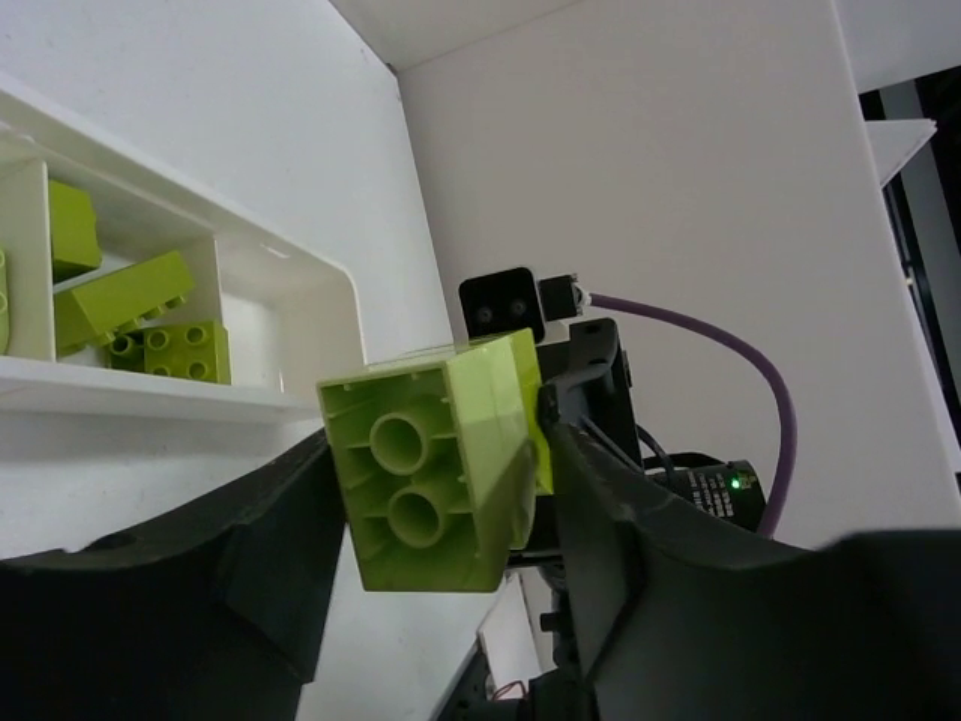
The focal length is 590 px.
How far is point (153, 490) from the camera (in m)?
0.27
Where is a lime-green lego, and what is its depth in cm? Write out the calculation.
Pixel: (111, 304)
Edges: (109, 273), (130, 331)
Size in the image = sqrt((130 - 109)^2 + (331 - 273)^2) = 62 px
Actual size: about 2.4 cm
Distance = focal length * actual size / size in the image = 590 * 2.4 / 62 = 22.8 cm
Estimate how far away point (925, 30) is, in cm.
95.4
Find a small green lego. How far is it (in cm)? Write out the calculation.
Pixel: (428, 436)
Edges: (417, 357), (467, 590)
Size in the image = sqrt((467 - 417)^2 + (590 - 357)^2) = 238 px
Actual size: about 4.7 cm
Distance = focal length * actual size / size in the image = 590 * 4.7 / 238 = 11.7 cm
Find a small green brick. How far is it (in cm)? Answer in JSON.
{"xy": [191, 352], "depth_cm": 25.9}
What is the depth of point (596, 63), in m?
0.77
